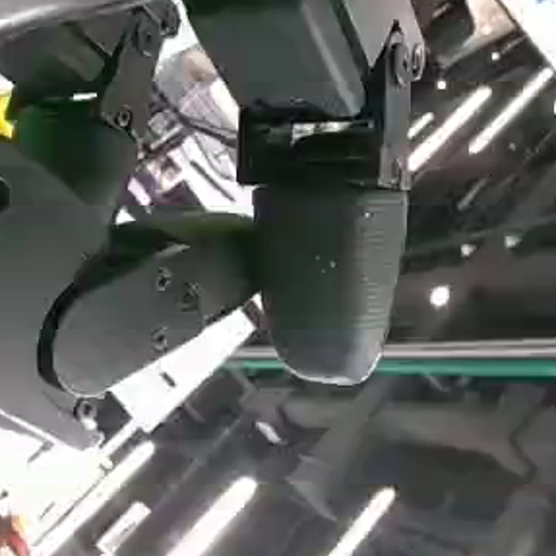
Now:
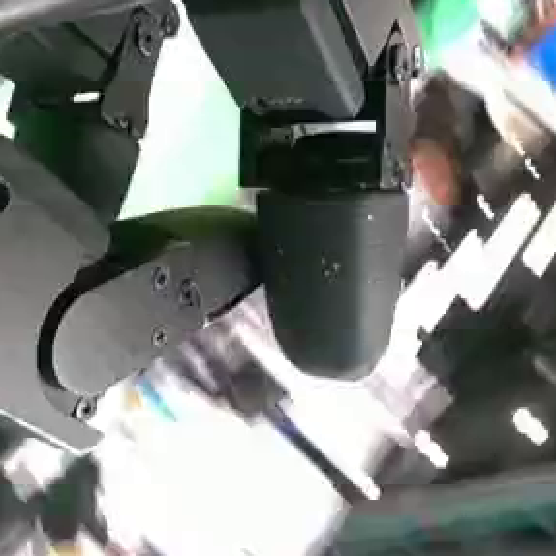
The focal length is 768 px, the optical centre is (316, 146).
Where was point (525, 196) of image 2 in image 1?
[485, 90]
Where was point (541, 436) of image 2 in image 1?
[452, 312]
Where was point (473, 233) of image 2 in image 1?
[428, 117]
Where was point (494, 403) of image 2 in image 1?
[419, 279]
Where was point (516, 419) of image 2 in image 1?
[434, 295]
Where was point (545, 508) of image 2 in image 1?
[441, 373]
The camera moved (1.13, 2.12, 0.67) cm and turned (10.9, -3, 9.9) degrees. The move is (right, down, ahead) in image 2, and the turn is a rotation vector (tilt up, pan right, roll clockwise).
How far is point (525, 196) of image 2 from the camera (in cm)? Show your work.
Match in image 1: (485, 90)
Lens distortion: small
Without the rotation = (485, 90) rotated by (-10.9, 3, -9.9) degrees = (528, 204)
Parallax in y = 204 − 196 = 8 px, too small to triangulate
Estimated depth ≈ 490.3 cm
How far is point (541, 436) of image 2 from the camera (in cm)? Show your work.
Match in image 1: (452, 312)
Lens distortion: small
Without the rotation = (452, 312) rotated by (-10.9, 3, -9.9) degrees = (545, 444)
Parallax in y = 444 − 436 = 8 px, too small to triangulate
Estimated depth ≈ 453.5 cm
